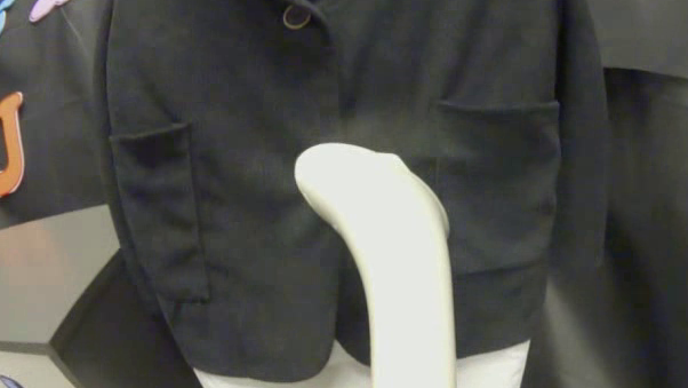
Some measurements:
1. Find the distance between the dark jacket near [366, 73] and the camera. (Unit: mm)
241 mm
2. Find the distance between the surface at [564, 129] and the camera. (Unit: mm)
269 mm
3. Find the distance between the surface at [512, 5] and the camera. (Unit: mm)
223 mm
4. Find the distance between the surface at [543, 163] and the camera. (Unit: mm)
242 mm
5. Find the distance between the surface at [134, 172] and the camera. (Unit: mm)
252 mm
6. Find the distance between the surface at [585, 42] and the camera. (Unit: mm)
249 mm
